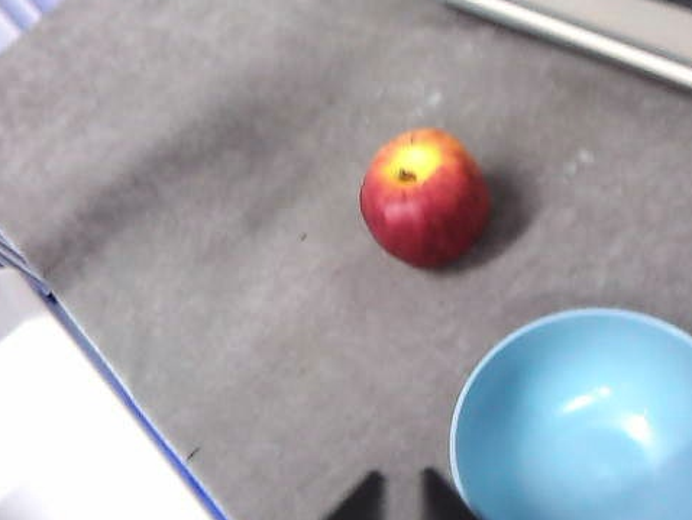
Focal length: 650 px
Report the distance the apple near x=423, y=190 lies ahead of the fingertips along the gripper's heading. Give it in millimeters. Projected onto the approach axis, the distance from the fingertips to the apple near x=423, y=190 comes to 251 mm.
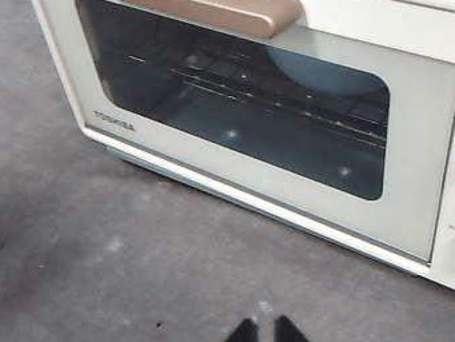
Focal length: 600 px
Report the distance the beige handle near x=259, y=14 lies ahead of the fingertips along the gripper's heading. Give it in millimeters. Projected onto the approach axis, the distance from the fingertips to the beige handle near x=259, y=14 comes to 180 mm.
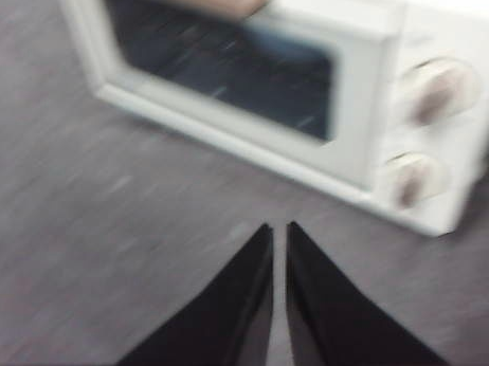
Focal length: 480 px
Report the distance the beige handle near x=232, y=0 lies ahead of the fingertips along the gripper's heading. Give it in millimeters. Projected onto the approach axis, the distance from the fingertips to the beige handle near x=232, y=0 comes to 185 mm.
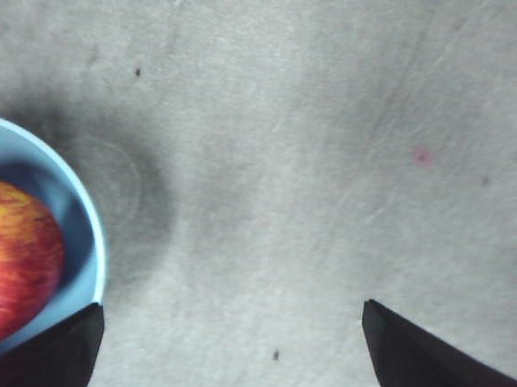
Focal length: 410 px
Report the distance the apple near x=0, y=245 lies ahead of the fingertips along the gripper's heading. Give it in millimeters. Projected onto the approach axis, the distance from the fingertips to the apple near x=0, y=245 comes to 30 mm.
